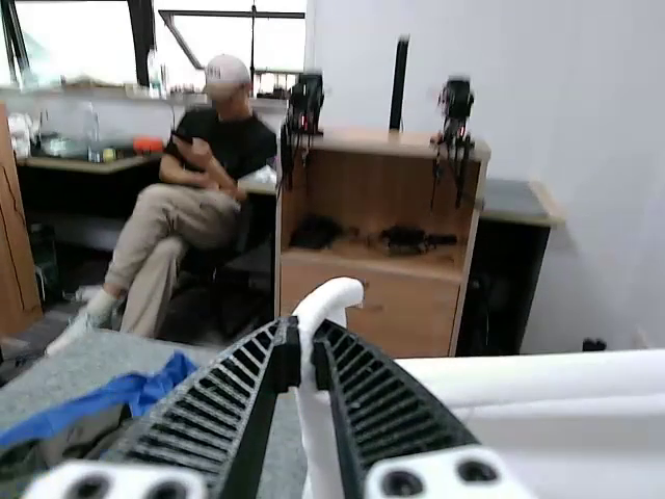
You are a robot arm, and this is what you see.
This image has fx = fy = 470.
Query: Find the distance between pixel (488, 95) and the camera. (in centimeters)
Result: 149.1
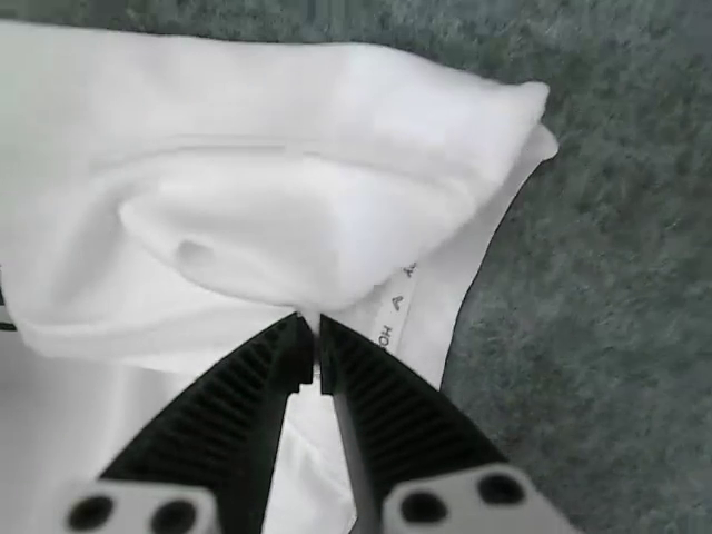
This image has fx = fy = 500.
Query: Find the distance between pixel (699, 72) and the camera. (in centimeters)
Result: 14.8
